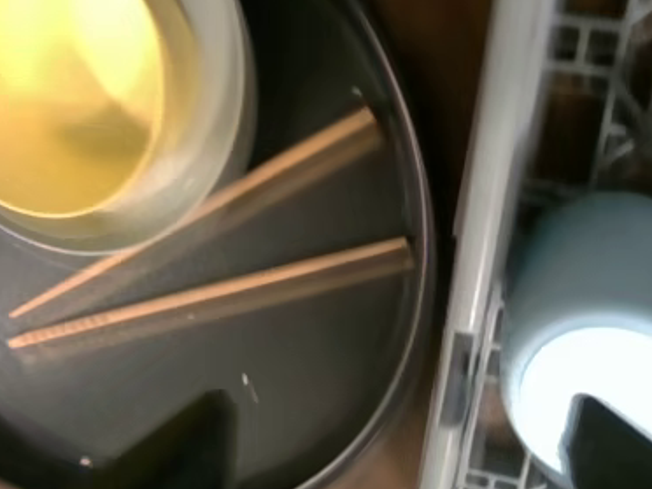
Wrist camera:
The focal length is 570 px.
- tool tip to the blue cup at [610, 335]: 7 centimeters
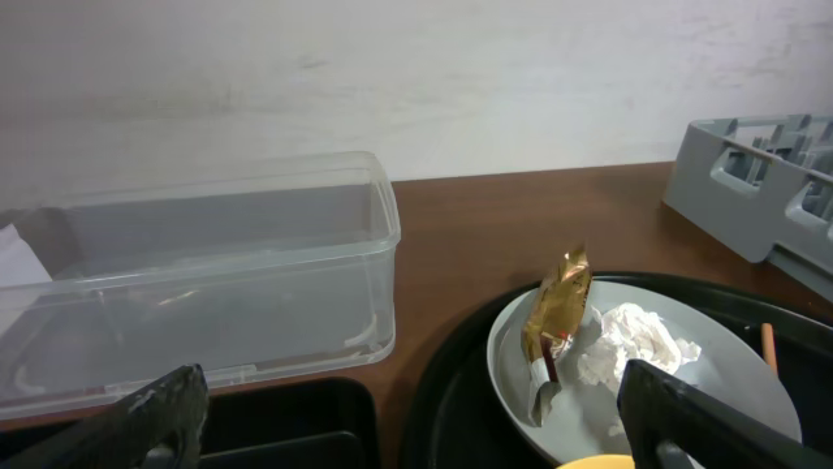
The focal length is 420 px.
- tool tip to the tissue at [639, 345]: 26 centimeters
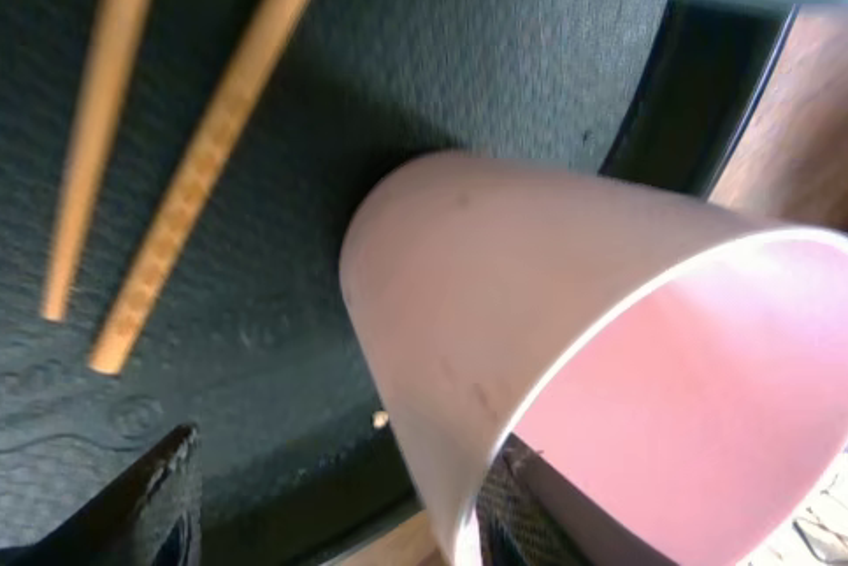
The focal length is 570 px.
- tool tip to the chopsticks at [202, 145]: 7 centimeters
